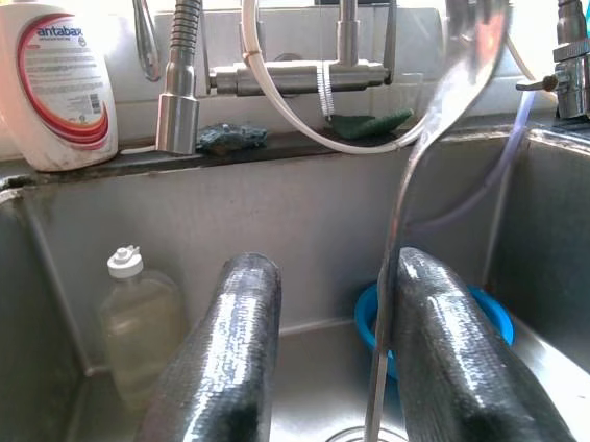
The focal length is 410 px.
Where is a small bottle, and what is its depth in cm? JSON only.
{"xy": [138, 317], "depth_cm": 37.1}
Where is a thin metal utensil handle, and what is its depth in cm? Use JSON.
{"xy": [390, 313], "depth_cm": 9.0}
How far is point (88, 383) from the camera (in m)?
0.432
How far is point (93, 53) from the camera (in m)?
0.364
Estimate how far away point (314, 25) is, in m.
0.428
